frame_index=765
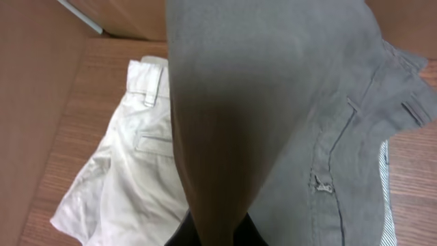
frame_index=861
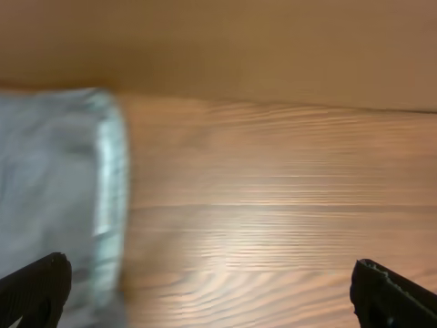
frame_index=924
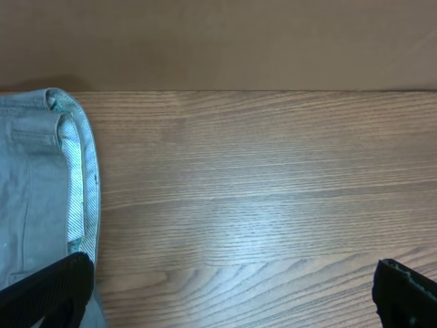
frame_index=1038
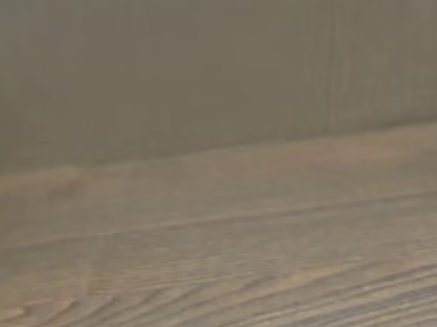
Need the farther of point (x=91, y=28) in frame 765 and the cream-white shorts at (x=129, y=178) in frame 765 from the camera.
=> point (x=91, y=28) in frame 765
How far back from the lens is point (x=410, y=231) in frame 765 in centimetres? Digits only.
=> 23.8
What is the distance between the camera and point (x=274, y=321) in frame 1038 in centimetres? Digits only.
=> 36.1
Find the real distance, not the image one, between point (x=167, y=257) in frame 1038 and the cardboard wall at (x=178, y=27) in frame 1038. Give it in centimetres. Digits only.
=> 25.3
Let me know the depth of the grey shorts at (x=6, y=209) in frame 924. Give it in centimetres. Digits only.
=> 31.4
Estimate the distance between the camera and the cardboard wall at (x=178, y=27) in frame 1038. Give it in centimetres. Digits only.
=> 57.2
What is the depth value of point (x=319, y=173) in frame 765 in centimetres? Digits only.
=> 24.0
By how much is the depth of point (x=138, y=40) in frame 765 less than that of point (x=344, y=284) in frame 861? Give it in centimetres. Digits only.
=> 6.4
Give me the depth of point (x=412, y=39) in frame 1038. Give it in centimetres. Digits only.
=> 62.9
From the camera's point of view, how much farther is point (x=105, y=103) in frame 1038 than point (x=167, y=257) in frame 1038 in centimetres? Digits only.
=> 15.5
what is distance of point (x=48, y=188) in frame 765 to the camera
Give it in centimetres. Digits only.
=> 31.6
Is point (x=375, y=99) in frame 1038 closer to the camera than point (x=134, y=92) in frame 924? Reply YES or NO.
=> NO
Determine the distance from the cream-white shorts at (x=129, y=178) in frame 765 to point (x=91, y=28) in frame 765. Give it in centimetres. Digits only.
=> 27.5
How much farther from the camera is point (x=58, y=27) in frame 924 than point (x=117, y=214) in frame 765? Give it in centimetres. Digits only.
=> 5.1
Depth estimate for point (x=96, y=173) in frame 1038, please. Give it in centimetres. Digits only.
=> 59.3
